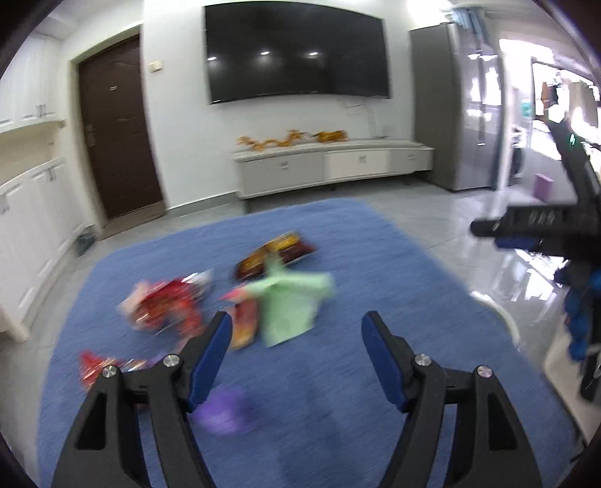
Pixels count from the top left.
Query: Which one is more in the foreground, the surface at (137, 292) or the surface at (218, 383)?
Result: the surface at (218, 383)
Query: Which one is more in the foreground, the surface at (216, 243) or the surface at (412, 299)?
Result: the surface at (412, 299)
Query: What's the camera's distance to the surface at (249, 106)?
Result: 143.8 centimeters
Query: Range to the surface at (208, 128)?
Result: 143.5 centimeters
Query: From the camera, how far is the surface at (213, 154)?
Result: 155.6 centimeters
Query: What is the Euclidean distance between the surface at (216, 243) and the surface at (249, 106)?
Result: 153.3 centimeters
